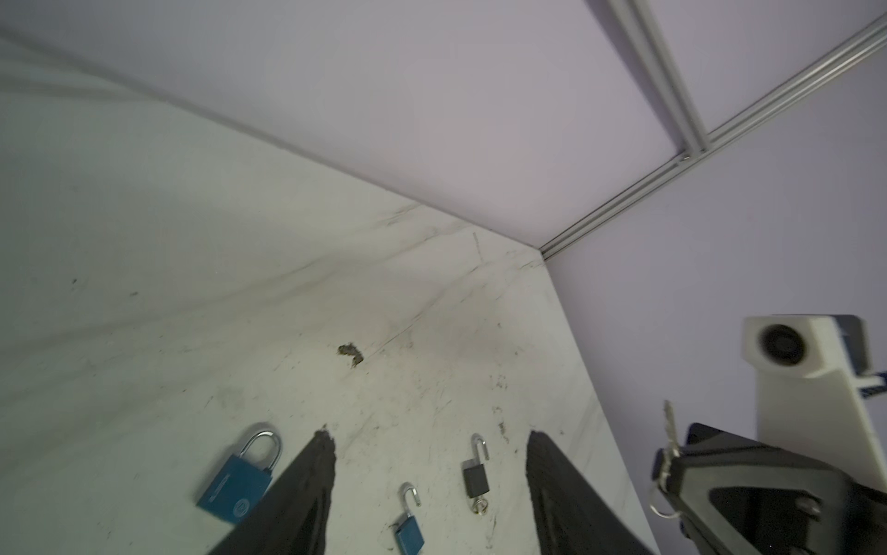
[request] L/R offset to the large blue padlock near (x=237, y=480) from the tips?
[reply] left by 14.9 centimeters
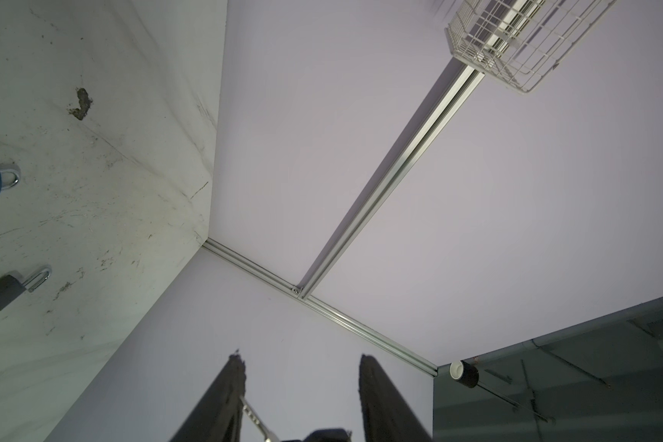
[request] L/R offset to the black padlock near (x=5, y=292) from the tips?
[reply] left by 32.3 centimeters
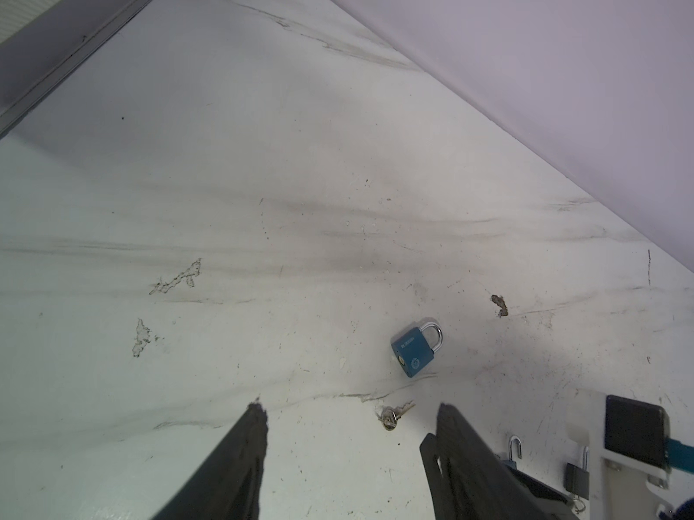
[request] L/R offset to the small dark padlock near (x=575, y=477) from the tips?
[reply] right by 26.5 centimeters
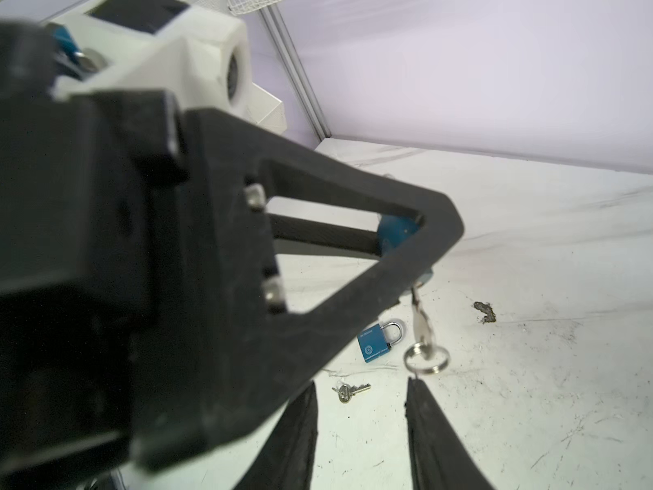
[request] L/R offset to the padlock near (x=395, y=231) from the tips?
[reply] right by 1.4 centimeters
